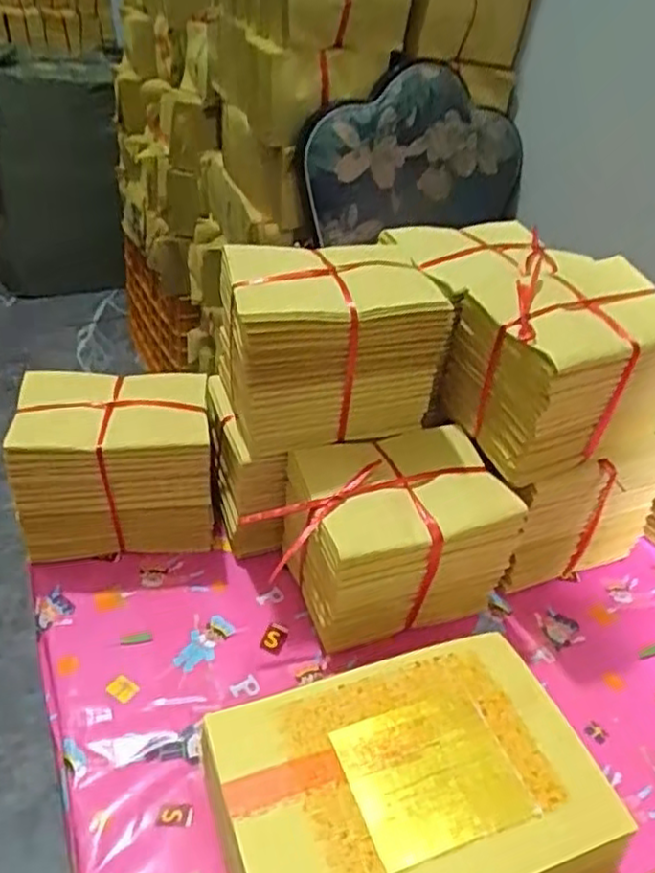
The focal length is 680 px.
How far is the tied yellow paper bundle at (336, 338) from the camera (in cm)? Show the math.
Edge pixels: (219, 338), (448, 338)
Real size ≈ 19.3 cm
Size in the image = 448 - 219 = 229 px
Depth = focal length × real size / size in the image = 680 × 19.3 / 229 = 57.3 cm
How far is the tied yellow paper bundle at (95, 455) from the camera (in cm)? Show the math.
Edge pixels: (3, 463), (210, 463)
Real size ≈ 19.1 cm
Size in the image = 210 - 3 = 207 px
Depth = focal length × real size / size in the image = 680 × 19.1 / 207 = 62.7 cm
